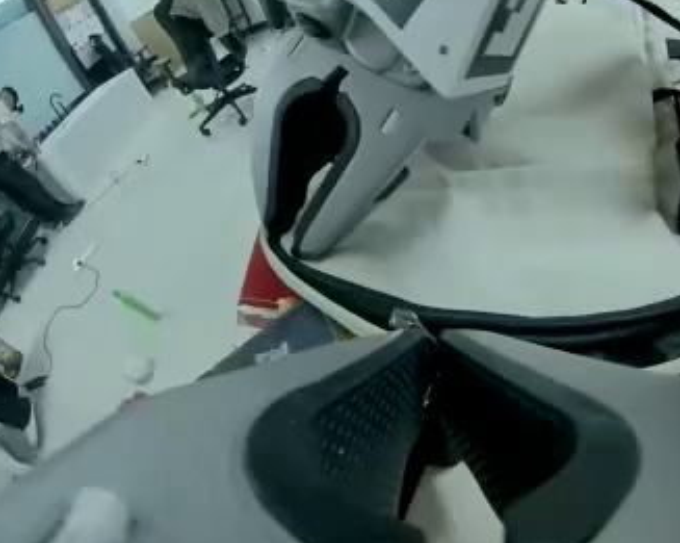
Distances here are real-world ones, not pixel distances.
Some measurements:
From the spot at (x=190, y=7), how far is the spot at (x=670, y=119)?
Answer:
Approx. 223.2 centimeters.
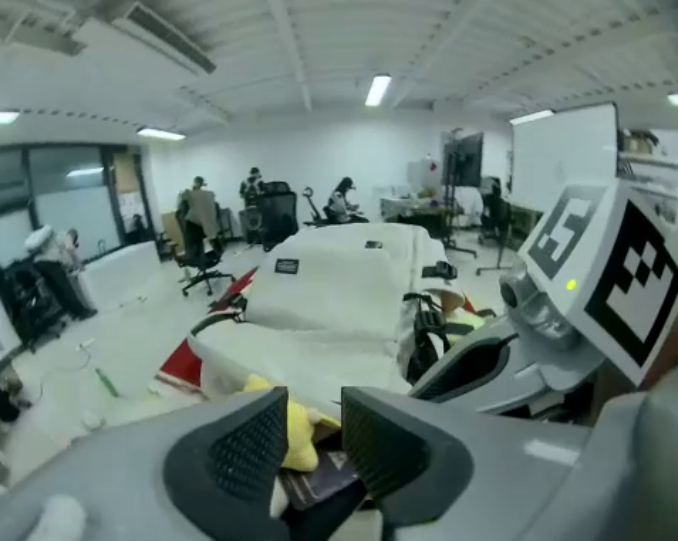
From the backpack at pixel (x=427, y=334), how far is the spot at (x=425, y=168)?
Answer:
Approx. 457.7 centimeters.
